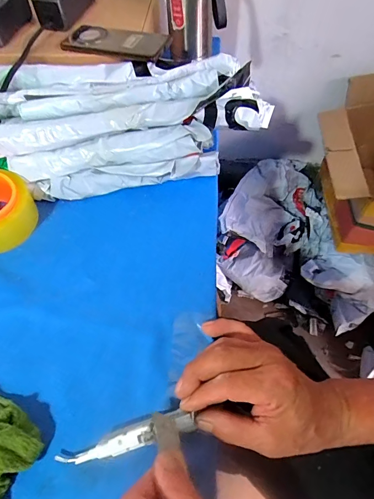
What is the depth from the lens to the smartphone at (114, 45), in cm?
53.4
